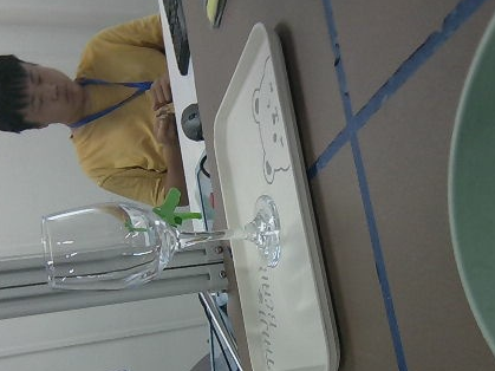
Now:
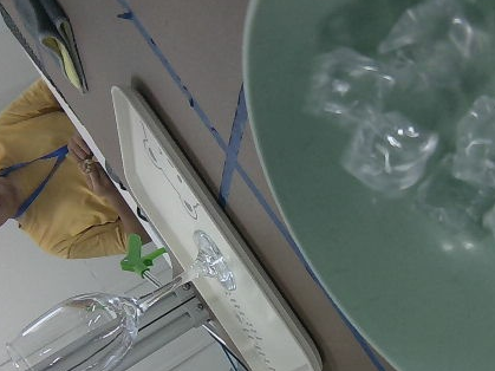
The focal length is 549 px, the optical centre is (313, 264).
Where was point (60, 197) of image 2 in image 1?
[121, 127]
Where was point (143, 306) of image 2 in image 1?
[182, 242]
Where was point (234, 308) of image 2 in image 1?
[261, 287]
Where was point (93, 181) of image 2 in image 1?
[161, 127]
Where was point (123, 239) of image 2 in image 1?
[159, 191]
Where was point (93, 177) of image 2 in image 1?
[162, 124]
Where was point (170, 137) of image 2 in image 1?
[290, 92]
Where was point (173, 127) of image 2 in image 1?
[298, 83]
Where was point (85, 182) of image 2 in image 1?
[152, 124]
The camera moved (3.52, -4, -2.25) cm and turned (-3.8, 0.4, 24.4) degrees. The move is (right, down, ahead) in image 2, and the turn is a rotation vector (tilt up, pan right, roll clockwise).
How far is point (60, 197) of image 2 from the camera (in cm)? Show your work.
Same point in image 1: (121, 127)
Lens distortion: small
Corrected for the turn = (121, 127) rotated by (3.8, -0.4, -24.4) degrees = (66, 183)
Disparity in y = 183 - 197 = -14 px
Pixels from centre = 183 - 264 = -81 px
Depth = (focal length * move down - pixels from centre * move ahead) / disparity = (549 * (-4) - (-81) * (-2.25)) / (-14) = (-2196 - 182.25) / (-14) = -2378.25 / (-14) = 169.9 cm
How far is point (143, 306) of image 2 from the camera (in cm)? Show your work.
Same point in image 1: (182, 242)
Lens distortion: small
Corrected for the turn = (182, 242) rotated by (3.8, -0.4, -24.4) degrees = (173, 264)
Disparity in y = 264 - 306 = -42 px
Pixels from centre = 264 - 264 = 0 px
Depth = (focal length * move down - pixels from centre * move ahead) / disparity = (549 * (-4) - 0 * (-2.25)) / (-42) = (-2196 - 0) / (-42) = -2196 / (-42) = 52.3 cm
